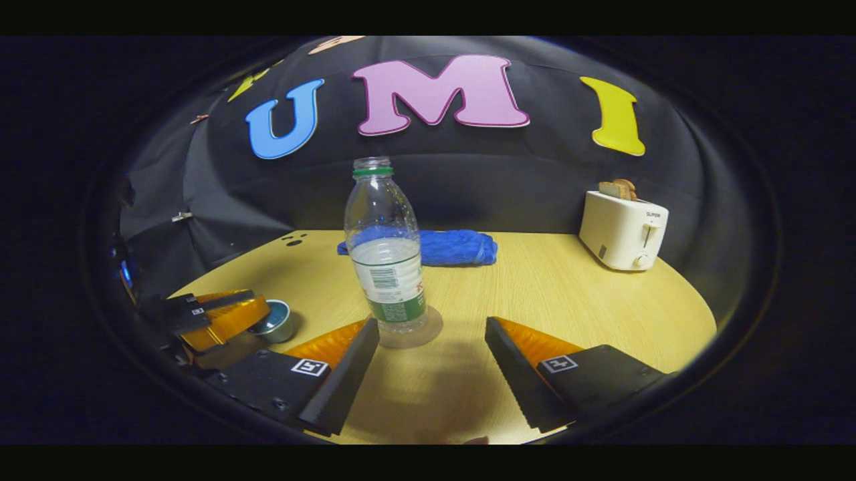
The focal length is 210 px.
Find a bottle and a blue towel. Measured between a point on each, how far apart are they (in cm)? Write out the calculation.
Bottle: pixel (382, 229), depth ≈ 16.4 cm
Blue towel: pixel (453, 248), depth ≈ 41.2 cm
Gap across the image ≈ 8.6 cm
Depth gap = 41.2 − 16.4 = 24.8 cm
Straight-line distance = √(gap across the image² + depth gap²) = √(8.6² + 24.8²) = 26.2 cm
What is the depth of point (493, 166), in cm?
46.5
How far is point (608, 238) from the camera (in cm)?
30.7
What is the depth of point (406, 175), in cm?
50.8
